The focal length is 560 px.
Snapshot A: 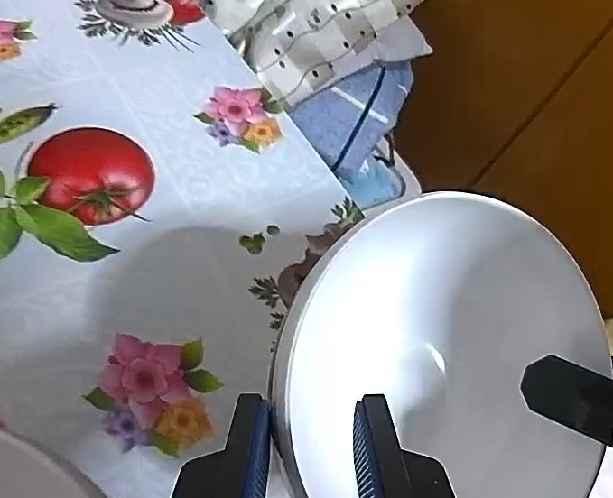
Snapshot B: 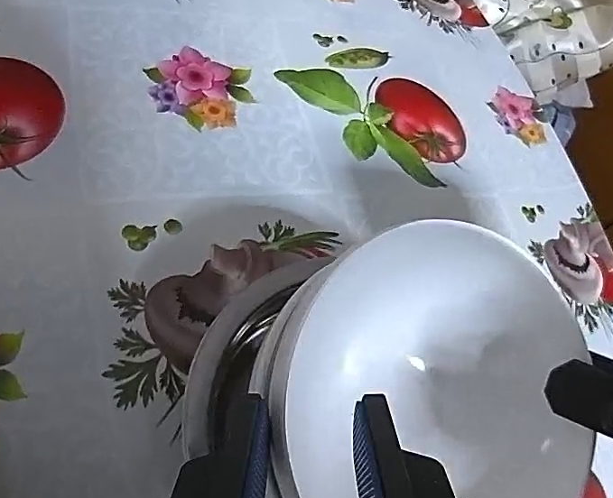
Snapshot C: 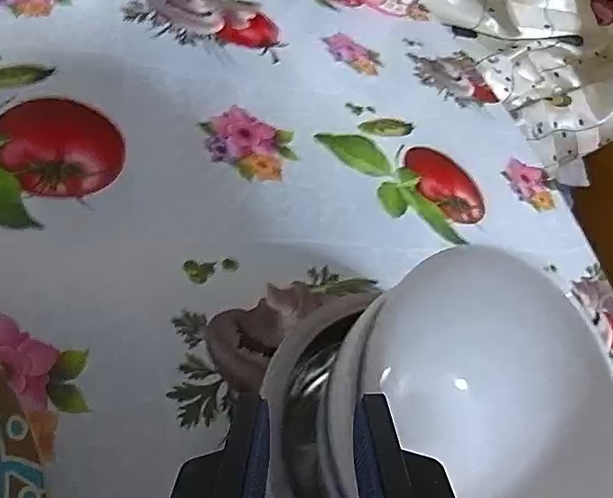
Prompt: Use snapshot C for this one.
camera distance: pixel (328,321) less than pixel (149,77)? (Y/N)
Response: Y

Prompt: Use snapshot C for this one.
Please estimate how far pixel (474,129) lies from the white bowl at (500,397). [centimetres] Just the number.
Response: 31.1

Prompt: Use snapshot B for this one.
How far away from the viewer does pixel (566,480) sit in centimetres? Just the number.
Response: 15.5

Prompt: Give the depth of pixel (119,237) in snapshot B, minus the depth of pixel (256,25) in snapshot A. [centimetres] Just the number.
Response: -34.4

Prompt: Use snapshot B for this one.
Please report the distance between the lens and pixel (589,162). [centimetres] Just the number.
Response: 101.9

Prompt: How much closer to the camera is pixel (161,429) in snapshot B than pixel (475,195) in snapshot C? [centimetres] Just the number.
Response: 18.9

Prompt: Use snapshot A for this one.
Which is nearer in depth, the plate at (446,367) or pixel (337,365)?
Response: pixel (337,365)

